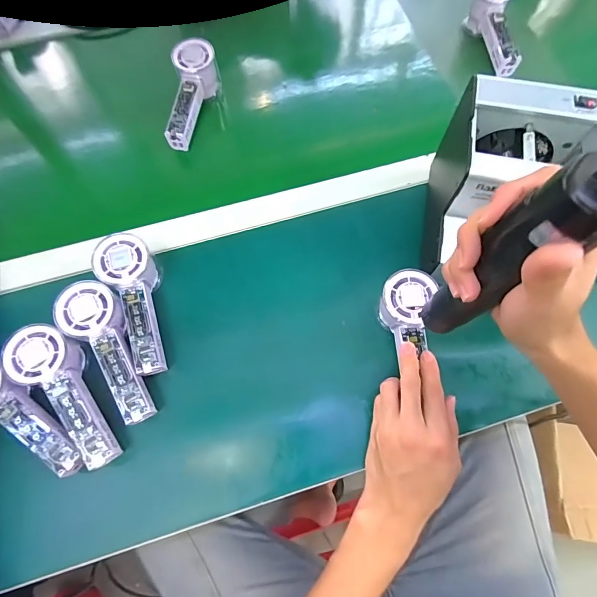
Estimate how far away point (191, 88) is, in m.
0.52
